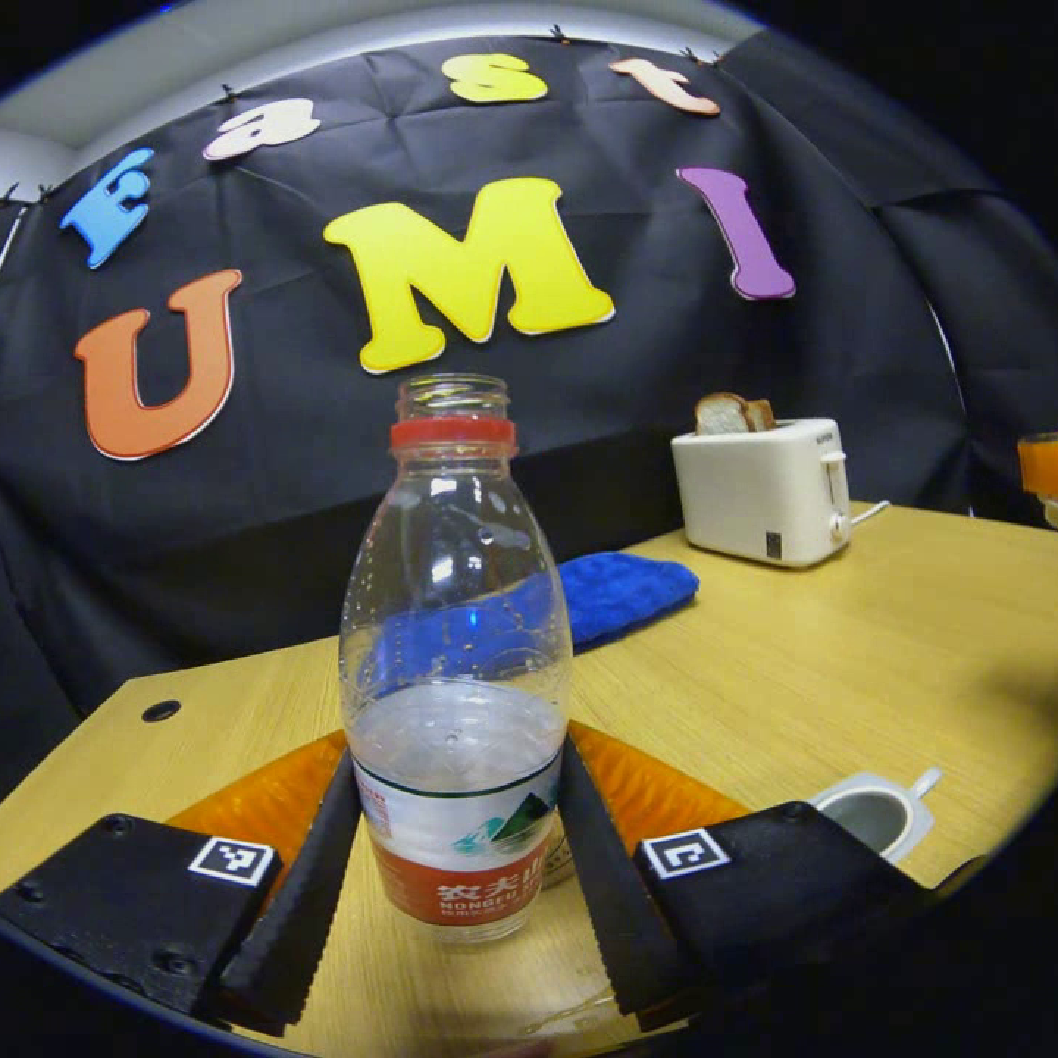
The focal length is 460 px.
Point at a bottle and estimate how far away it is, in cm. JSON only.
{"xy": [456, 622], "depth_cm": 9.3}
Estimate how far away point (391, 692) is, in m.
0.094
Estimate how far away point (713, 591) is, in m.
0.420
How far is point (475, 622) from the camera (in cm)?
9.4
